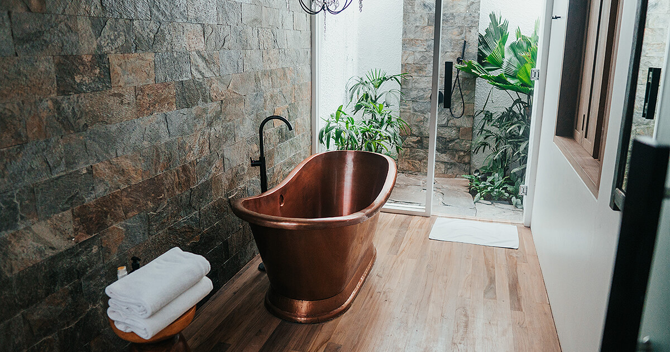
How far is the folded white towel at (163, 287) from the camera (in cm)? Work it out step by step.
Endpoints: (115, 309), (203, 257)
Physical size ≈ 35.7 cm
Apparent size = √((203 − 115)² + (309 − 257)²) = 102 px
Focal length ≈ 490 px
Depth = focal length × physical size / apparent size = 490 × 35.7 / 102 = 171.5 cm
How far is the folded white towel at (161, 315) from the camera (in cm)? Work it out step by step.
Endpoints: (109, 317), (212, 284)
Physical size ≈ 36.8 cm
Apparent size = √((212 − 109)² + (317 − 284)²) = 108 px
Depth = focal length × physical size / apparent size = 490 × 36.8 / 108 = 167.0 cm
